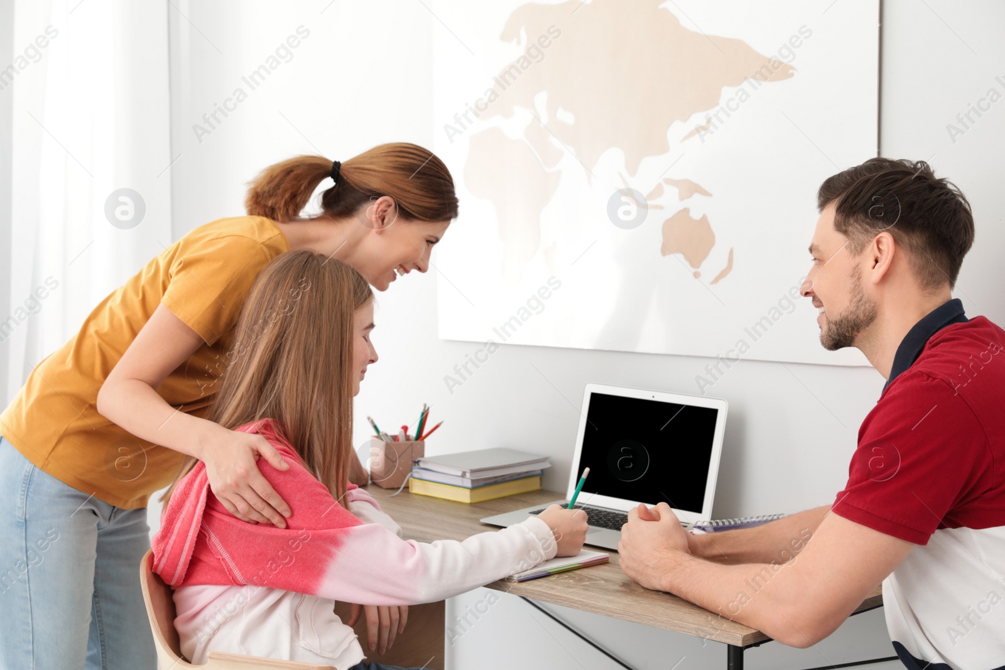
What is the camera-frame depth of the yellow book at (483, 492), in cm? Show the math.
Edges: (408, 490), (541, 488)
Actual size parallel to the image plane ≈ 30.3 cm
Size in pixels = √((541 - 408)² + (490 - 488)²) = 133 px
Focal length ≈ 840 px
Depth = focal length × actual size / size in pixels = 840 × 30.3 / 133 = 191.4 cm
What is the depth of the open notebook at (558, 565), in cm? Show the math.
Edges: (507, 577), (608, 554)
Actual size parallel to the image plane ≈ 16.8 cm
Size in pixels = √((608 - 507)² + (577 - 554)²) = 104 px
Depth = focal length × actual size / size in pixels = 840 × 16.8 / 104 = 135.7 cm
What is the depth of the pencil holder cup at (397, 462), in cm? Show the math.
Edges: (370, 454), (424, 454)
Actual size parallel to the image plane ≈ 13.2 cm
Size in pixels = 424 - 370 = 54 px
Depth = focal length × actual size / size in pixels = 840 × 13.2 / 54 = 205.3 cm
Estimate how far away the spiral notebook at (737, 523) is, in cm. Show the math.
Edges: (693, 526), (782, 517)
Actual size parallel to the image plane ≈ 15.9 cm
Size in pixels = √((782 - 693)² + (526 - 517)²) = 89 px
Depth = focal length × actual size / size in pixels = 840 × 15.9 / 89 = 150.1 cm
